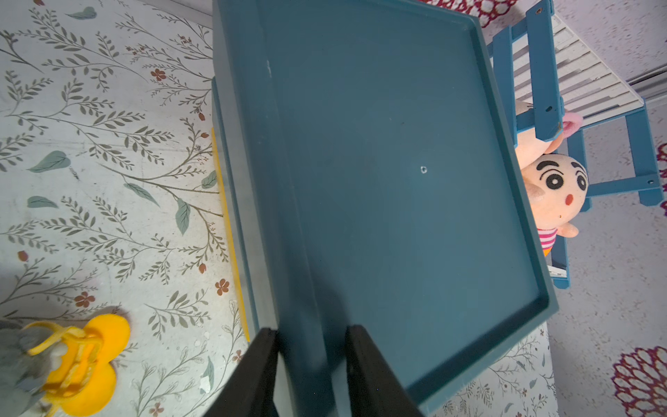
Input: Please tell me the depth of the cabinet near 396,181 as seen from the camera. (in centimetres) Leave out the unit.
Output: 12
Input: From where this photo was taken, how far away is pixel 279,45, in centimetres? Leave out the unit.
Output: 11
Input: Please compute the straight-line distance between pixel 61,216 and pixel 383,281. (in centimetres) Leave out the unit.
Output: 31
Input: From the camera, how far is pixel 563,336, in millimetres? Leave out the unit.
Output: 545
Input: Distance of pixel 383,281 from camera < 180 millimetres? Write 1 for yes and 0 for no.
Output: 1
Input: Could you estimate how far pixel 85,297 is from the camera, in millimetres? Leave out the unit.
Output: 228
